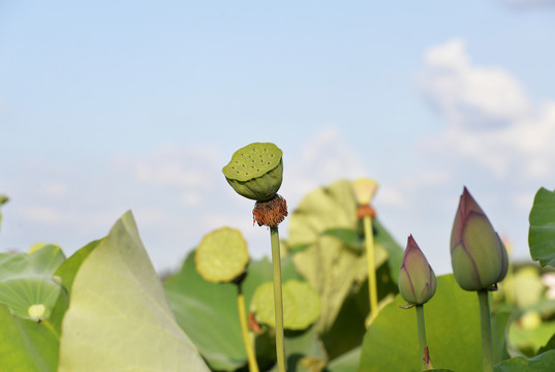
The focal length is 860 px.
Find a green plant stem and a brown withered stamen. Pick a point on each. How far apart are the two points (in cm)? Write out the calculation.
Green plant stem: at (370, 266), depth ≈ 159.8 cm
Brown withered stamen: at (270, 212), depth ≈ 96.6 cm
Gap in the image plane ≈ 21.6 cm
Depth gap = 159.8 - 96.6 = 63.2 cm
Distance = √(gap in the image plane² + depth gap²) = √(21.6² + 63.2²) = 66.8 cm
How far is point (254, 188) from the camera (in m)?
0.97
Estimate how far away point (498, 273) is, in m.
0.88
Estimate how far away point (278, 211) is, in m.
0.96
